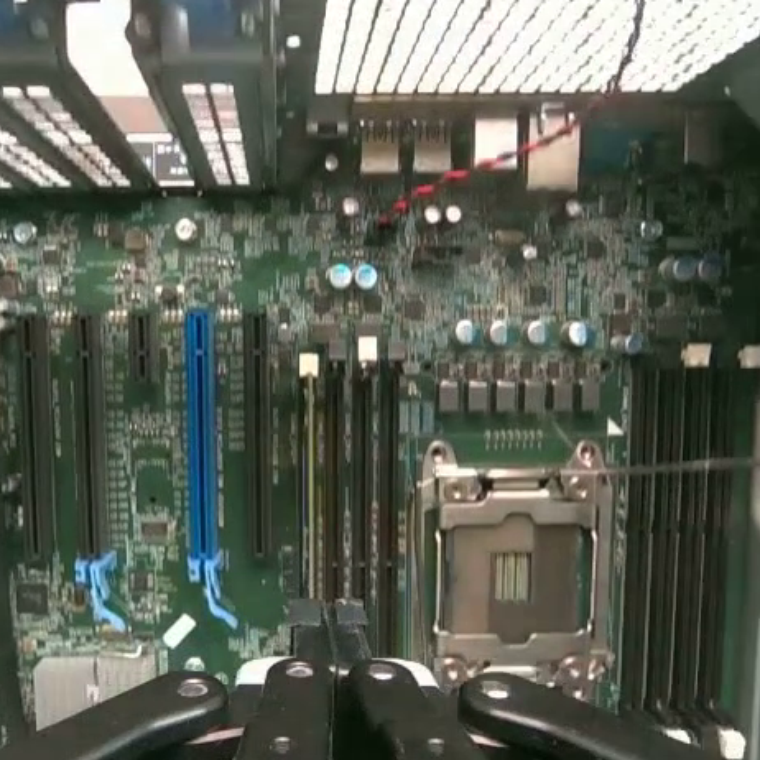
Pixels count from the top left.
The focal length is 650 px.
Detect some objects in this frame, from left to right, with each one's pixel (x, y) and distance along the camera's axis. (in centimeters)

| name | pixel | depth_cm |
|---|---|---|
| black memory slot | [35, 426] | 23.4 |
| black memory slot | [89, 389] | 23.2 |
| black memory slot | [257, 393] | 23.7 |
| black memory slot | [334, 377] | 23.4 |
| cylindrical capacitor | [341, 275] | 22.9 |
| black memory slot | [362, 489] | 24.2 |
| black memory slot | [389, 390] | 23.8 |
| cylindrical capacitor | [464, 331] | 23.0 |
| cylindrical capacitor | [497, 334] | 23.1 |
| cylindrical capacitor | [537, 331] | 23.1 |
| cylindrical capacitor | [574, 334] | 23.1 |
| cylindrical capacitor | [681, 268] | 23.0 |

